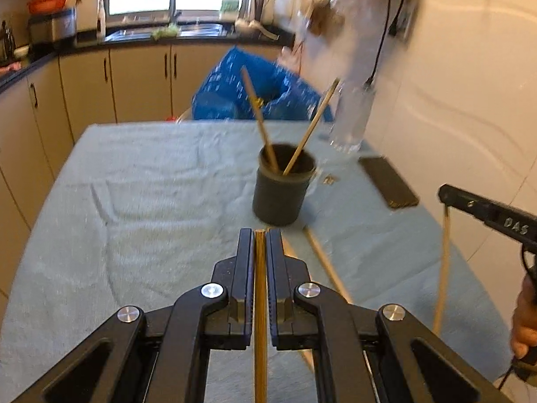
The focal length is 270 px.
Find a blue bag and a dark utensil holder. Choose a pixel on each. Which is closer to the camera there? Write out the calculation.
Blue bag: pixel (290, 98), depth ≈ 75.9 cm
Dark utensil holder: pixel (278, 199), depth ≈ 37.1 cm
Comparison: 37.1 < 75.9
Closer to the camera: dark utensil holder
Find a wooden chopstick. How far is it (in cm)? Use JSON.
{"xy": [300, 149], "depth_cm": 39.7}
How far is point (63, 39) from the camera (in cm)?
116.8
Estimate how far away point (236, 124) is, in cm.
65.7
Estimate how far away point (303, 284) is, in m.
0.078
